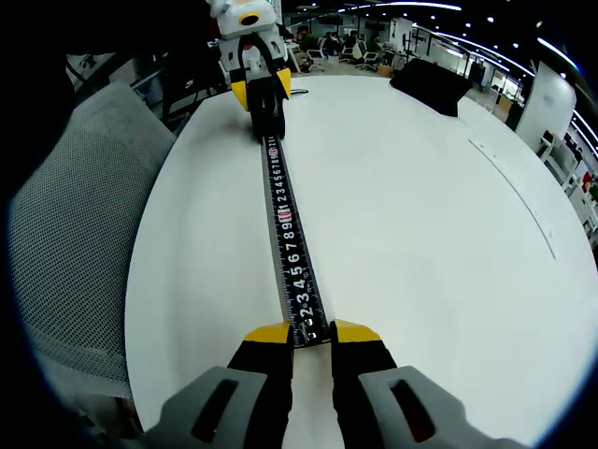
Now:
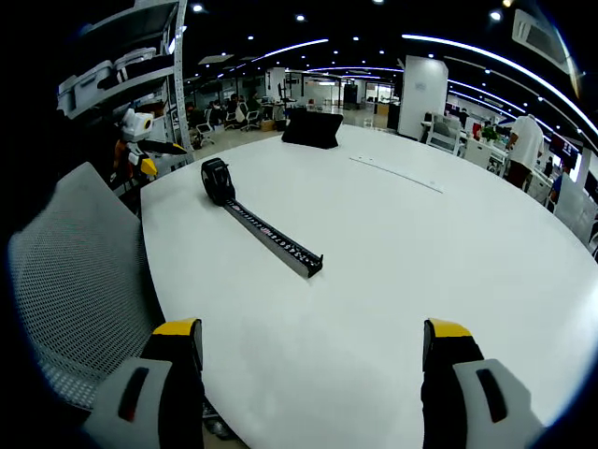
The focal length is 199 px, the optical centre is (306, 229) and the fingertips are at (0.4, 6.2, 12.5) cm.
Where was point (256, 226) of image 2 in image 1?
[276, 199]
